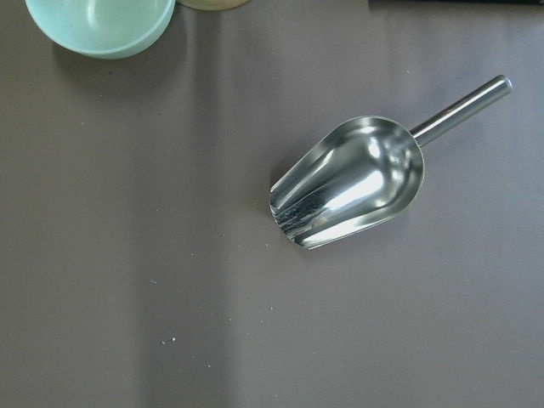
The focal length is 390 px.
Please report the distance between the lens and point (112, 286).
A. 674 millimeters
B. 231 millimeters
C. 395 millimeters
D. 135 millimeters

C

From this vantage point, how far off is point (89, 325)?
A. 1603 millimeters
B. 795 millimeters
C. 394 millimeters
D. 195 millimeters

C

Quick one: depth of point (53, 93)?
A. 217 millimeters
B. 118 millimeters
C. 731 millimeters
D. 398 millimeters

D

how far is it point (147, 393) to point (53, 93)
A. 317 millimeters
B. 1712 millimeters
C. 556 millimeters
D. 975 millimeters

A

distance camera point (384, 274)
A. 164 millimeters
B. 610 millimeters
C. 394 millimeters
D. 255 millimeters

C

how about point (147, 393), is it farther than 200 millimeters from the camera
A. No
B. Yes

B

